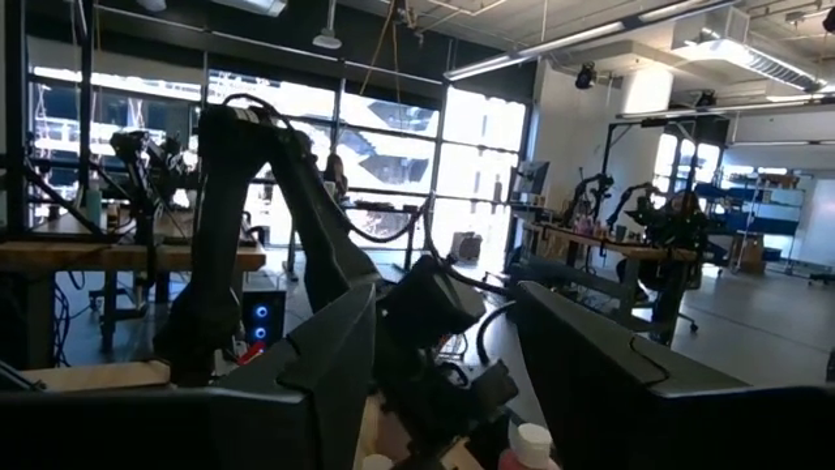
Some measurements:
Compared with the fingertips, the pink bottle at (x=531, y=451) sits off to the side by 81 mm to the right.
The estimated depth of the pink bottle at (x=531, y=451) from the camera is 333 mm.
Aiming the end effector at the pink bottle at (x=531, y=451) requires, in the camera image, a move down.
